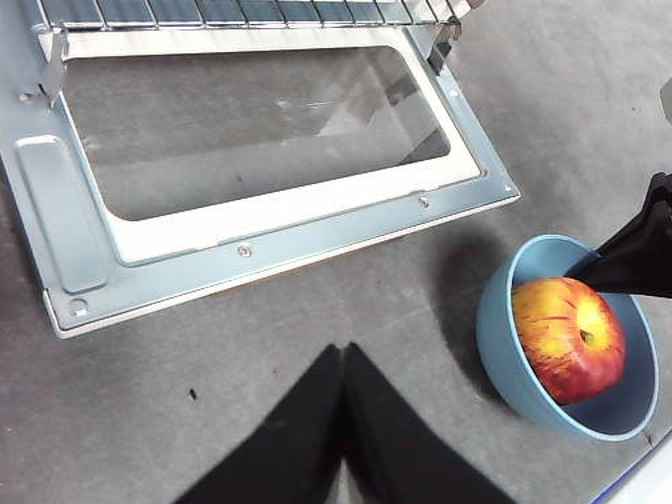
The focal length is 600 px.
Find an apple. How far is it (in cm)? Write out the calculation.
Position in the image: (570, 338)
Edge pixels: (542, 278), (599, 392)
Size in the image = sqrt((599 - 542)^2 + (392 - 278)^2) = 127 px
True size: about 7.2 cm
Depth = focal length * true size / size in the image = 600 * 7.2 / 127 = 34.0 cm
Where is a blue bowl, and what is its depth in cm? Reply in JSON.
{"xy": [514, 354], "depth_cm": 33.0}
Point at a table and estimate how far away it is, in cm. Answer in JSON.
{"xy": [242, 415], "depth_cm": 29.5}
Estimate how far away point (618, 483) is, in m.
0.397
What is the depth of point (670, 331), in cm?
50.1
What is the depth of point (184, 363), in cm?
29.3
